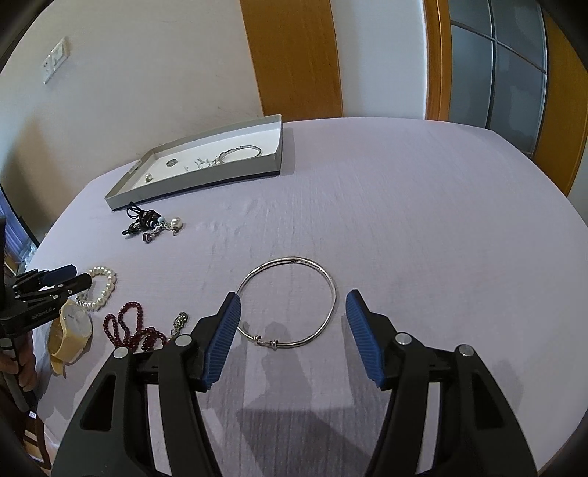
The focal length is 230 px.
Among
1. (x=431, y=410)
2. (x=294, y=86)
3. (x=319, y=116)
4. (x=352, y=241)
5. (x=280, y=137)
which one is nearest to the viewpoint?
(x=431, y=410)

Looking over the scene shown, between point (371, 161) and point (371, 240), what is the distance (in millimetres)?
140

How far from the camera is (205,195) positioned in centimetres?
26.4

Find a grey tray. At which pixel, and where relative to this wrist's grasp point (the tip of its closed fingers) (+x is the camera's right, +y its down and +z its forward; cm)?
(206, 180), offset (-11.1, -11.2, 13.9)

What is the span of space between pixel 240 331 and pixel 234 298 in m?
0.039

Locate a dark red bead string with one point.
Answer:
(129, 327)

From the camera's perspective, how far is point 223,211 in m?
0.234

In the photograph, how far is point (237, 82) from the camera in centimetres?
37.4

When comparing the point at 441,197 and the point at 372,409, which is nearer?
the point at 372,409

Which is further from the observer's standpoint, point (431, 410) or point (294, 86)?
point (294, 86)

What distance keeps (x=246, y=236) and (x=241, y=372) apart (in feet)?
0.388

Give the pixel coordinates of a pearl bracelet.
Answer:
(105, 290)

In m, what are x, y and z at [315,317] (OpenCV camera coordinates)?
(0.015, 0.050, 0.141)

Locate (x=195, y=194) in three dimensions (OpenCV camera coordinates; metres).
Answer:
(-0.125, -0.059, 0.271)

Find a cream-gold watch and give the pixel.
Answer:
(70, 330)

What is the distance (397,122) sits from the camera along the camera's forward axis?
14.91 inches

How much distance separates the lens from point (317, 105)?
399 mm

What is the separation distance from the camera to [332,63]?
33.0 cm

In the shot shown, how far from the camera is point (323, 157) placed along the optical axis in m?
0.288

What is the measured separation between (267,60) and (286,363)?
1.531 feet

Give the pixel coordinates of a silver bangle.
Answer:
(290,305)

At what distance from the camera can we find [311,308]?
0.146m
